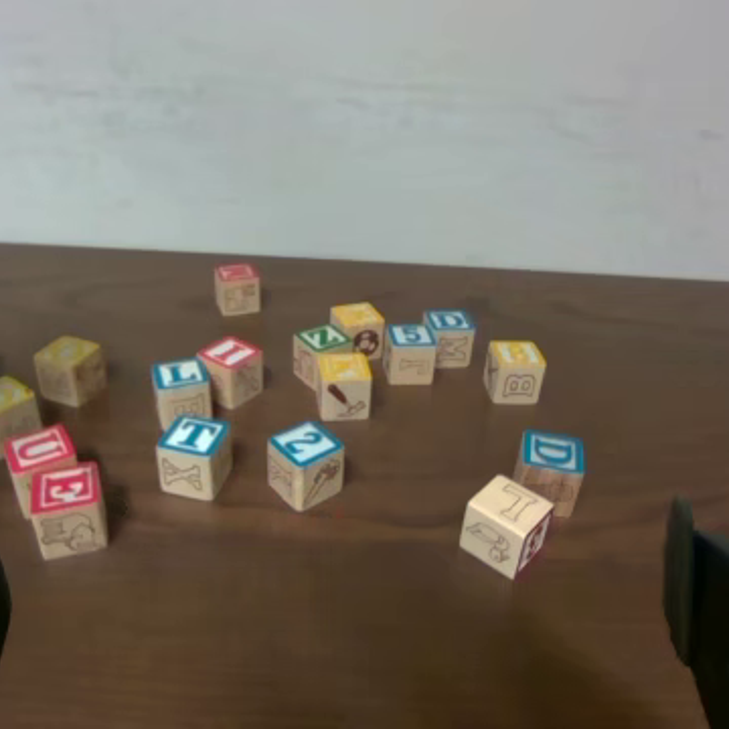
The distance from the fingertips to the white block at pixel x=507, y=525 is 22.0 cm.
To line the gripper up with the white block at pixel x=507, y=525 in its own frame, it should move 7.9 cm to the right and 11.9 cm down.
